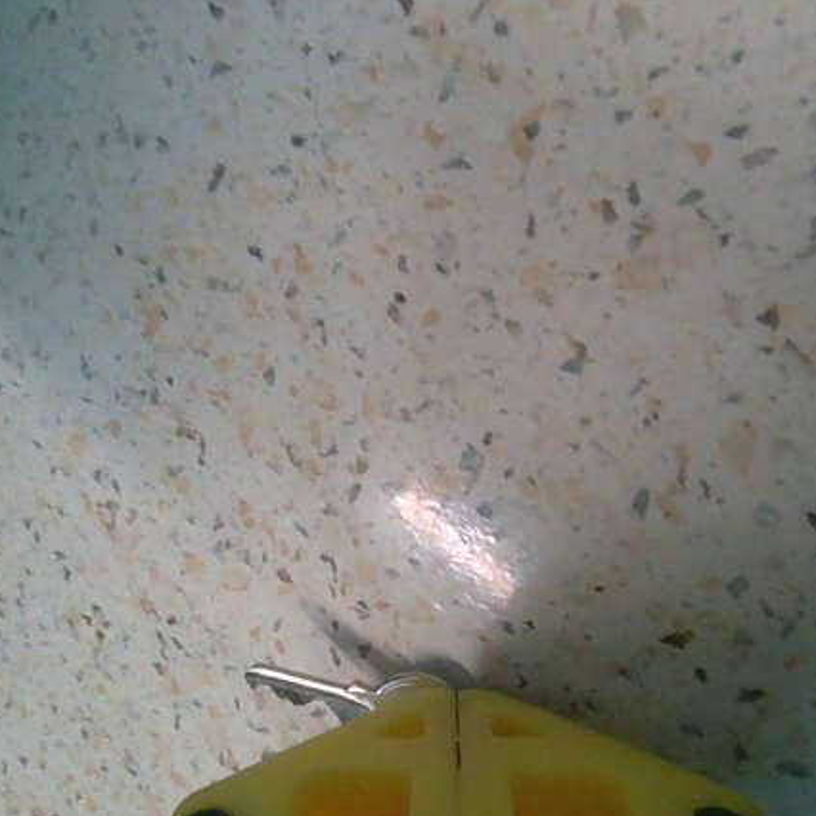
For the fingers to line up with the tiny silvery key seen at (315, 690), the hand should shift 2cm to the left.
